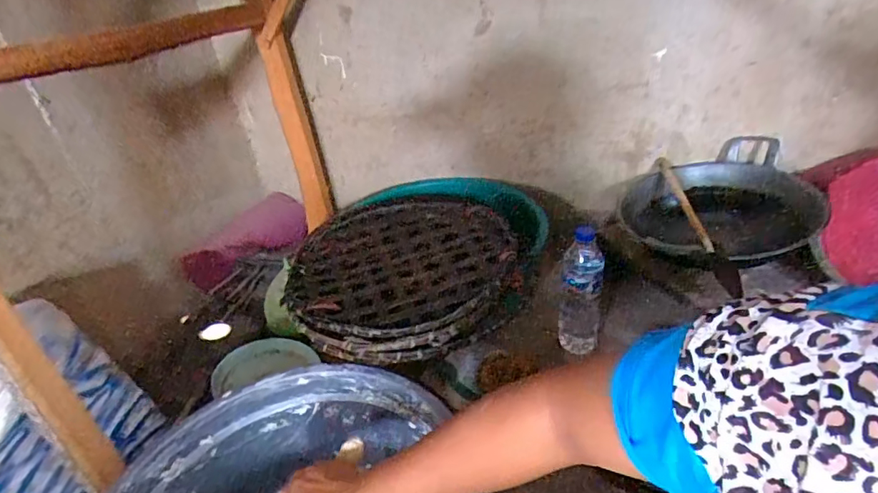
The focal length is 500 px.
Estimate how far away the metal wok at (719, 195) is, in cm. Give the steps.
Edge pixels: (616, 209), (828, 216)
Actual size ≈ 37.2 cm
Size in pixels = sqrt((828 - 616)^2 + (216 - 209)^2) = 212 px
Distance = focal length * actual size / size in pixels = 500 * 37.2 / 212 = 87.7 cm
